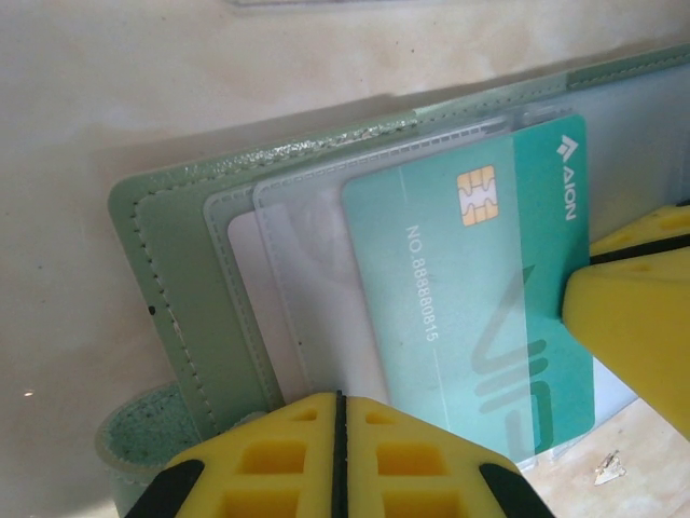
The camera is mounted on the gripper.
**Tell me the distance from the viewpoint to the spot at <405, 58>.**
8 centimeters

**Tell me the distance from the viewpoint to the spot at <111, 458>.**
8 centimeters

**Tell me the distance from the viewpoint to the spot at <67, 162>.**
7 centimeters

**Tell me the distance from the viewpoint to the spot at <524, 65>.**
9 centimeters

**Tell me the distance from the viewpoint to the spot at <643, 482>.**
17 centimeters

